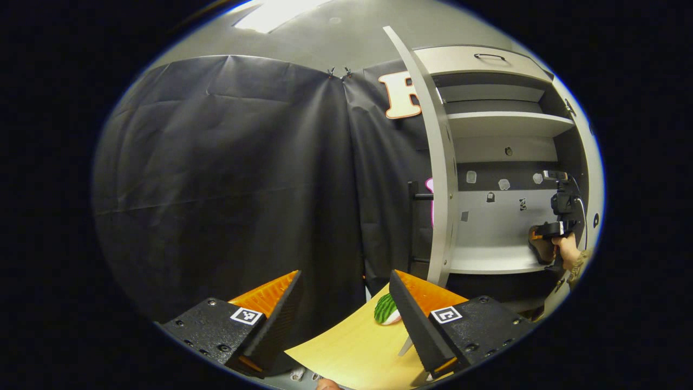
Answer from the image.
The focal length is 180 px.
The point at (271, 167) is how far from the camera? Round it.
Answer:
I'd say 54 cm.
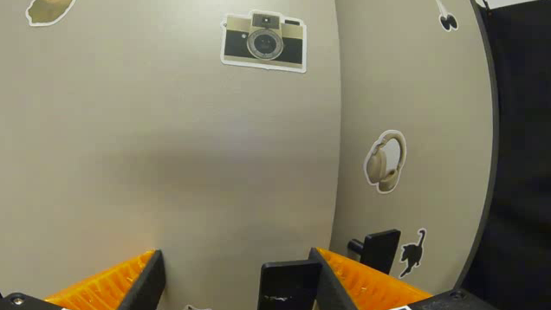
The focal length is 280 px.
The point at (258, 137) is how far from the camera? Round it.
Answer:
I'd say 15 cm.
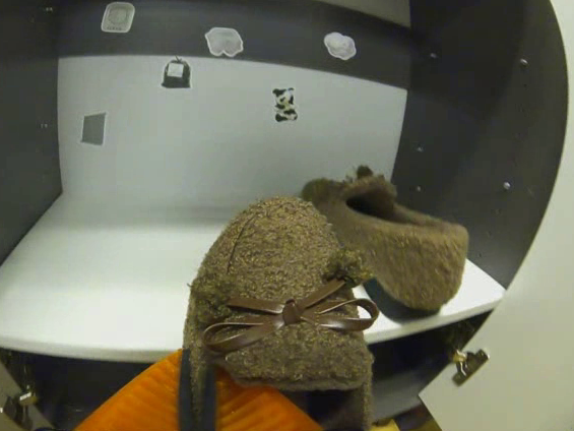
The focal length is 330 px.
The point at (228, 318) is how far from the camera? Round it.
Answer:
I'd say 13 cm.
